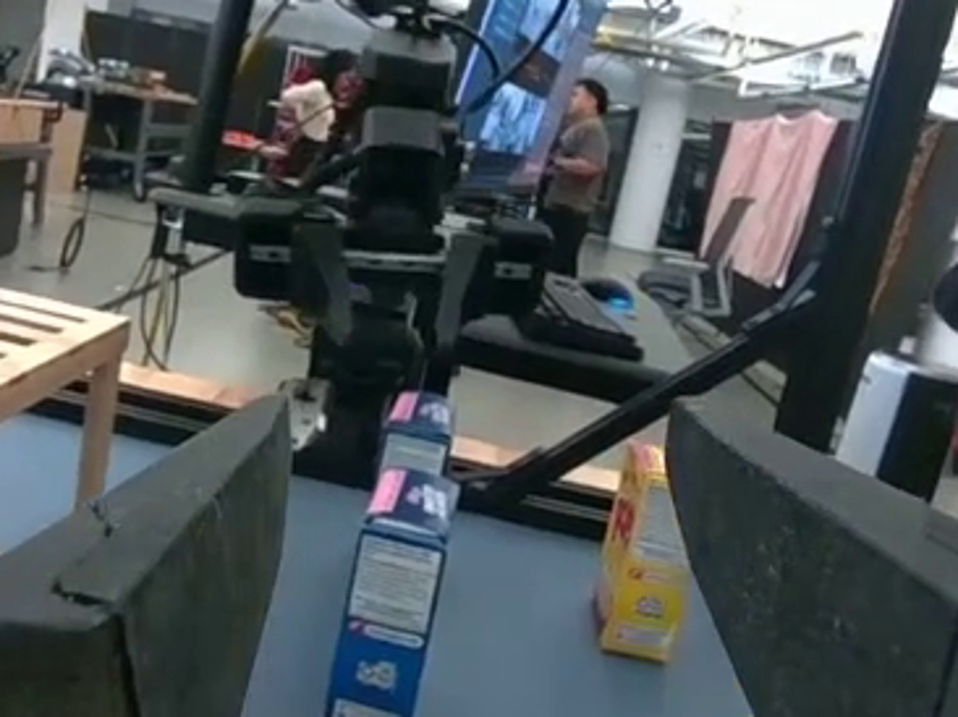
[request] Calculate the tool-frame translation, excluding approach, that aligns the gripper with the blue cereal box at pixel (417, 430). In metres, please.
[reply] 0.004 m to the left; 0.213 m down
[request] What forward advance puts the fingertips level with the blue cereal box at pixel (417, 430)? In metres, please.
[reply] about 0.374 m
